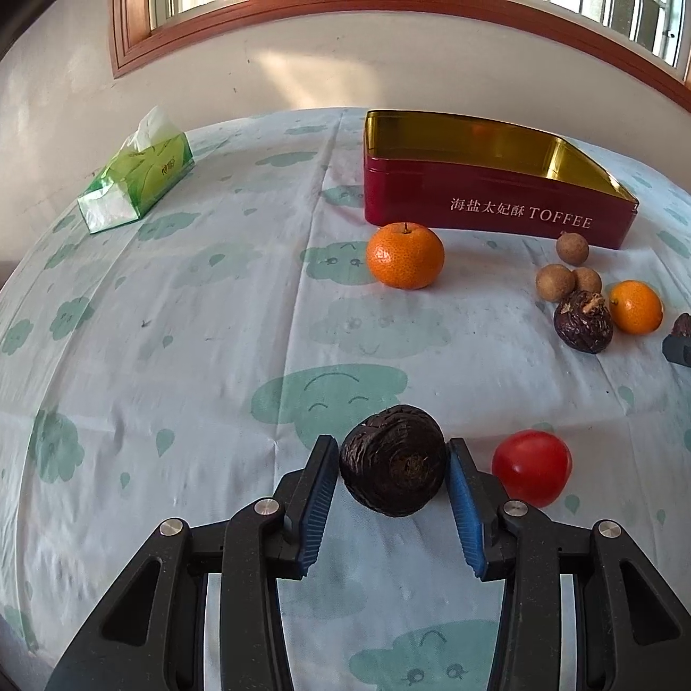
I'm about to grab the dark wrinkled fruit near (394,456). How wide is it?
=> roughly 38 mm
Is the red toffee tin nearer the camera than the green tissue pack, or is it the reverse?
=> the red toffee tin
